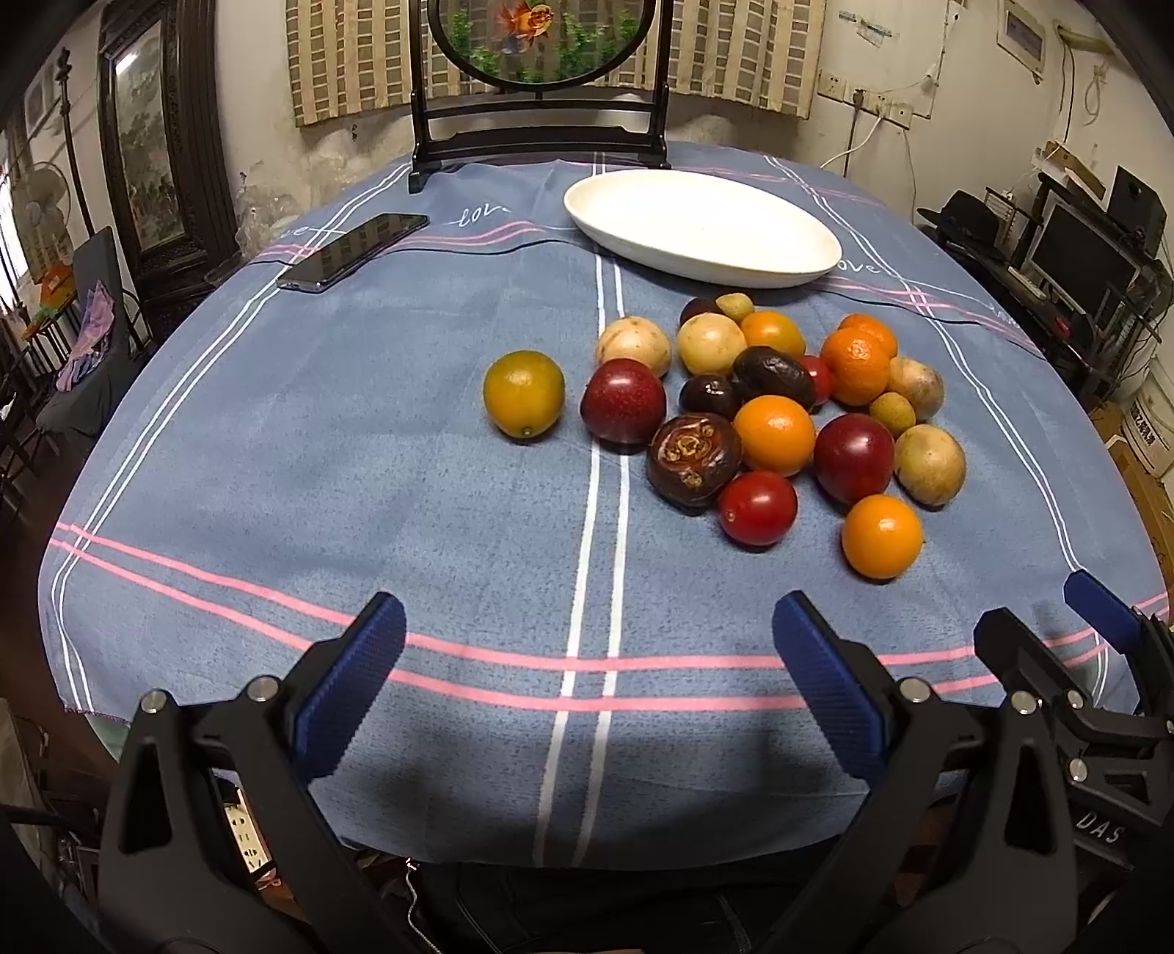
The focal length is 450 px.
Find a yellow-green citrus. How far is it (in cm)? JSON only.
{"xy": [524, 392], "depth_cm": 19.2}
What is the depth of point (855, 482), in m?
0.170
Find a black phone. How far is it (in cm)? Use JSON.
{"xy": [351, 252], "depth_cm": 34.4}
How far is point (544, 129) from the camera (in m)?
0.511
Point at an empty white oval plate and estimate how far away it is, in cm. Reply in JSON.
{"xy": [701, 227], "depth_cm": 38.3}
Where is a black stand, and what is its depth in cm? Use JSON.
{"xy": [538, 81], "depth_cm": 45.1}
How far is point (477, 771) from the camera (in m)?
0.112
